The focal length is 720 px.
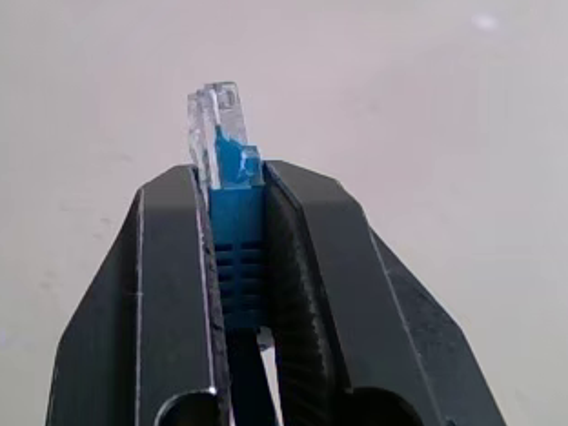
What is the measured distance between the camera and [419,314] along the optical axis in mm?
71

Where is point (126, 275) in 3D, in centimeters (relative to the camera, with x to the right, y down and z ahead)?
(-1.6, 0.6, 7.2)

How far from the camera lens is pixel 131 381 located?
0.062 metres

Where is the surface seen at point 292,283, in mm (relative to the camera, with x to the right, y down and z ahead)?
(1, 7, 77)

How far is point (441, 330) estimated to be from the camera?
2.78 inches

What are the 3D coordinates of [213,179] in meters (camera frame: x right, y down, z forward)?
(-0.009, -0.004, 0.093)

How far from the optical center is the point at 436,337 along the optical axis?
7.0 cm

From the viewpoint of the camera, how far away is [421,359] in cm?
6.7

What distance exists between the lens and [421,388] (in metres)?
0.064

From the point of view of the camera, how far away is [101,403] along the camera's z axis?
0.061 m

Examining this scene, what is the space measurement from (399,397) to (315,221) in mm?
22

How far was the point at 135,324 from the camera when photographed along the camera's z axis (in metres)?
0.065

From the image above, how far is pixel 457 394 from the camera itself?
66mm
